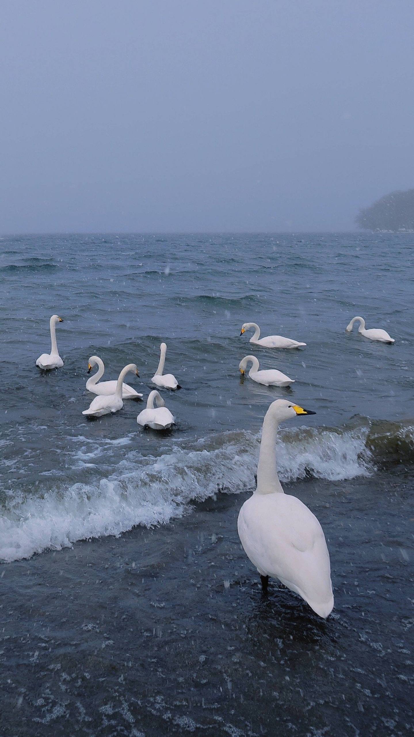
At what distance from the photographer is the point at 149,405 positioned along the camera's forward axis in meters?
8.98

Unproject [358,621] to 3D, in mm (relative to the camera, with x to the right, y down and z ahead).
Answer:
(1067, 1775, 4012)

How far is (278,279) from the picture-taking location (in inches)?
1199

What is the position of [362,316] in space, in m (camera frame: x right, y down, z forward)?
(5.59, -1.87, 20.59)

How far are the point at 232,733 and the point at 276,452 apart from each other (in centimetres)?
442

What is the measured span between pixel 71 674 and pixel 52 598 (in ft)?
2.74

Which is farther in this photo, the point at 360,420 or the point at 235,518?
the point at 360,420

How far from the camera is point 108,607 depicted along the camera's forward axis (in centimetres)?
415

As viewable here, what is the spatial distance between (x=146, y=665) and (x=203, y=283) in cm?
2465

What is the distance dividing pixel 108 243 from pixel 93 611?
2669 inches

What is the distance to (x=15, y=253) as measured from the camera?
136ft

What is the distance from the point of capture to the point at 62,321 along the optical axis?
551 inches

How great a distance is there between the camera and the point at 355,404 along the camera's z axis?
383 inches

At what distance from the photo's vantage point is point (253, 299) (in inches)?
900

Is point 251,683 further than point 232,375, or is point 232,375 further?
point 232,375

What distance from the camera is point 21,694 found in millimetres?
3334

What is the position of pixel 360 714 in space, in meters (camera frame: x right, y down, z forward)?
(0.87, 1.96, 3.23)

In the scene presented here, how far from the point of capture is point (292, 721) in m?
3.18

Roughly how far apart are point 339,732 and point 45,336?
13.1 metres

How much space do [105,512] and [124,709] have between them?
8.42 feet

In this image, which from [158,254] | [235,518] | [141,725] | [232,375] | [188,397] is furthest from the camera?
[158,254]

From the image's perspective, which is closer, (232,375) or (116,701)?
(116,701)

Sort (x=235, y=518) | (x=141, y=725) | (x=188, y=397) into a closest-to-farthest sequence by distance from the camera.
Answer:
1. (x=141, y=725)
2. (x=235, y=518)
3. (x=188, y=397)
